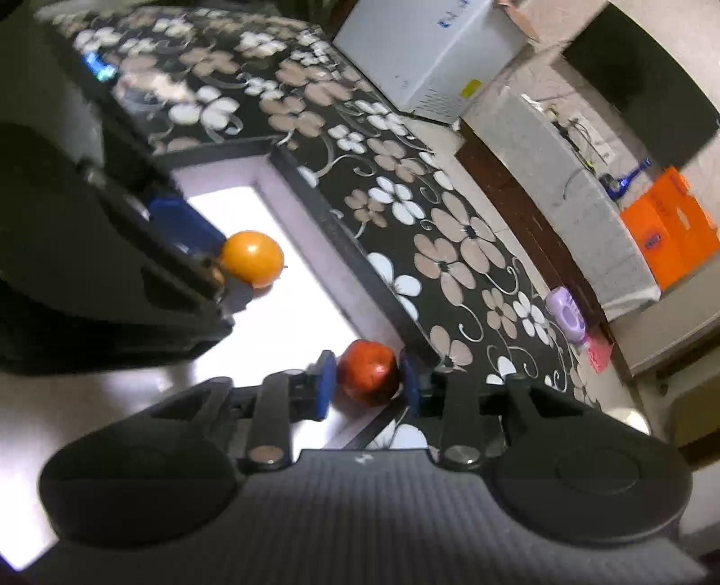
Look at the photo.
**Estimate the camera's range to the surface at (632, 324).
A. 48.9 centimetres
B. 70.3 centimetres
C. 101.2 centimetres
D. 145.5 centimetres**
D

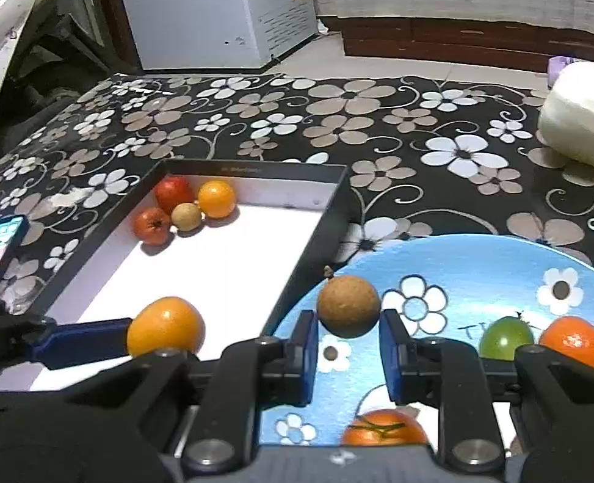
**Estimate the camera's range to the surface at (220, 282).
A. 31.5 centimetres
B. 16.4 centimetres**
A

